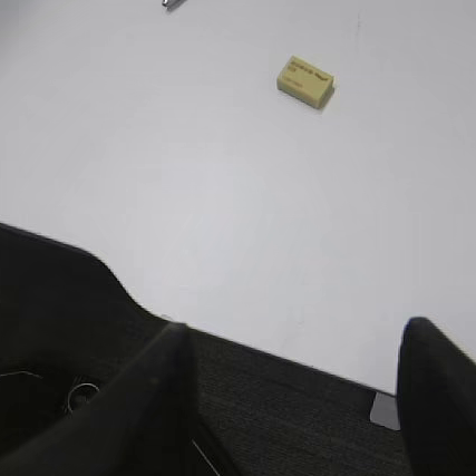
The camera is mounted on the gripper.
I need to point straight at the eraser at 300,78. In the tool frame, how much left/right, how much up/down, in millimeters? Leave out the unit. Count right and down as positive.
(5, -26)
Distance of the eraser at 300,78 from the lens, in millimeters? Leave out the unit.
355
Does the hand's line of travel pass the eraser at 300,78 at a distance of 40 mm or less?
yes
